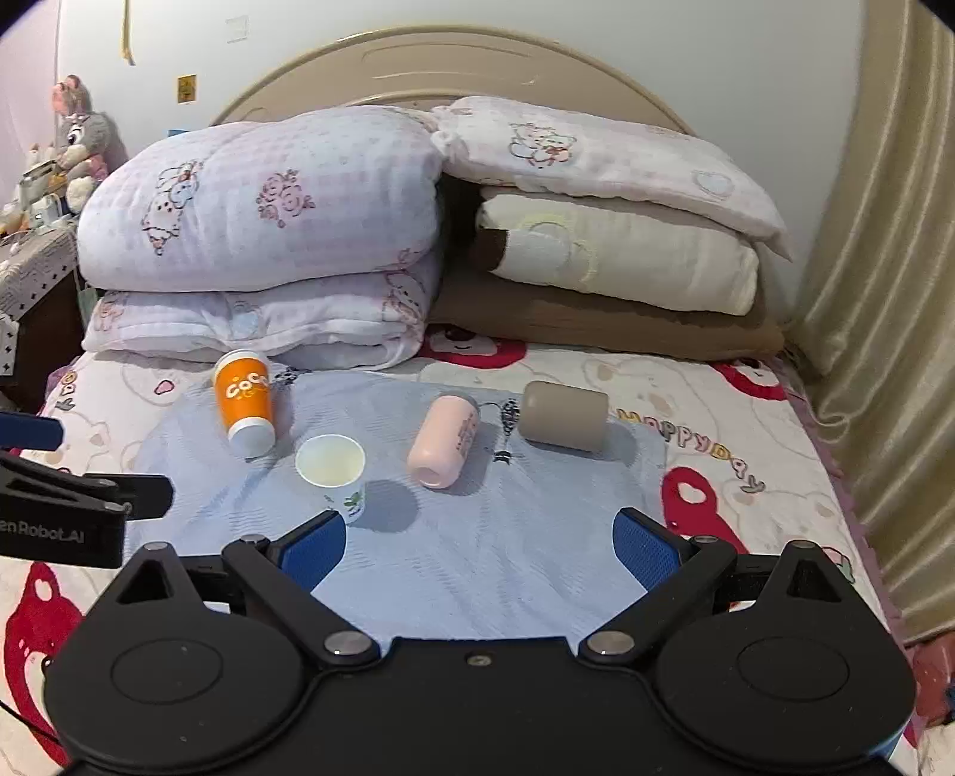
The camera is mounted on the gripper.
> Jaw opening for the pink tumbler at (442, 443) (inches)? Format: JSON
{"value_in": 2.4}
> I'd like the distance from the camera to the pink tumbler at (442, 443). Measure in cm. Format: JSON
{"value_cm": 48.0}
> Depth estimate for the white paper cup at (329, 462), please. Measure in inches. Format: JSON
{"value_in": 16.8}
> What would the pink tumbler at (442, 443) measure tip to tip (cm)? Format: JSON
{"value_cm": 11.5}
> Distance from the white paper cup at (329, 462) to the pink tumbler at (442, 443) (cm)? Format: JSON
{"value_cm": 12.4}
